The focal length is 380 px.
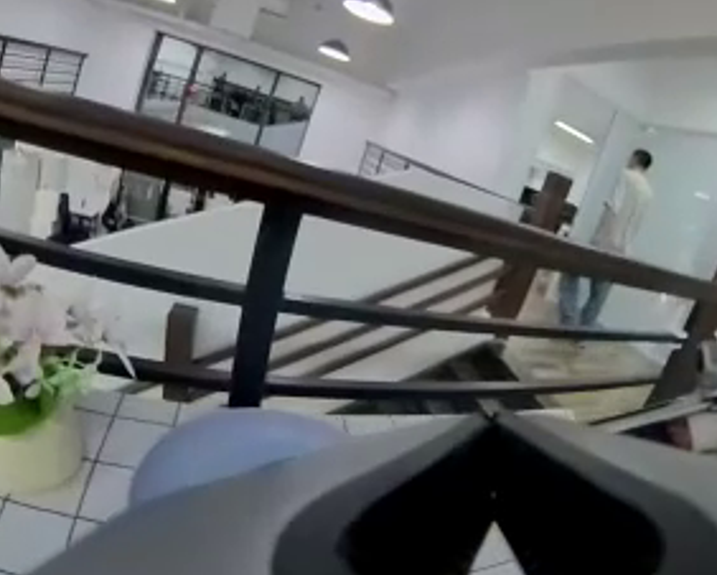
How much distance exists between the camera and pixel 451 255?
236.0cm

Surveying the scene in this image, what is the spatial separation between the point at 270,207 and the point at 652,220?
400.7 cm

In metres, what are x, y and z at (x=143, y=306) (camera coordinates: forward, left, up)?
(2.116, 1.179, -0.123)

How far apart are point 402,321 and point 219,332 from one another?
1782mm

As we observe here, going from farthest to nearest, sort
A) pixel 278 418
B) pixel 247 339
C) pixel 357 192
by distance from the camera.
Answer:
1. pixel 247 339
2. pixel 357 192
3. pixel 278 418

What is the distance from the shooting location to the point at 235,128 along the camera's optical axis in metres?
6.251

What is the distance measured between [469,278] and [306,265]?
105.6 cm

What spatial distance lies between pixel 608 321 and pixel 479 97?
9.122 feet

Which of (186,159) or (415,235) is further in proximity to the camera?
(415,235)

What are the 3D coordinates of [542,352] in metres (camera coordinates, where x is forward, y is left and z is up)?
(2.667, -1.362, -0.531)

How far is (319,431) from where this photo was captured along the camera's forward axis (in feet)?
1.551

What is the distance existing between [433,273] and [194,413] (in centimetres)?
201.2

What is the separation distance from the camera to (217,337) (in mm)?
2285

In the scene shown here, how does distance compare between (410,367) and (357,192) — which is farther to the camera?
(410,367)

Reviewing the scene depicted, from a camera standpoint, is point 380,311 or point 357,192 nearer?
point 357,192

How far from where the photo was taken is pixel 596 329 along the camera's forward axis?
925 millimetres

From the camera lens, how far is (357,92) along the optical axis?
6.115m

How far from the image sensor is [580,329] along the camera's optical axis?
89.5 cm

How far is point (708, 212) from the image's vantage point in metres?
2.499

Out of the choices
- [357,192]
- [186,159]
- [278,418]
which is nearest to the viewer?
[278,418]

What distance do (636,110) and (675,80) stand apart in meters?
0.746

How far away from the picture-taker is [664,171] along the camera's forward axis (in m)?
2.959

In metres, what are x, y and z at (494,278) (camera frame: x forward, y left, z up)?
(2.537, -0.931, 0.049)
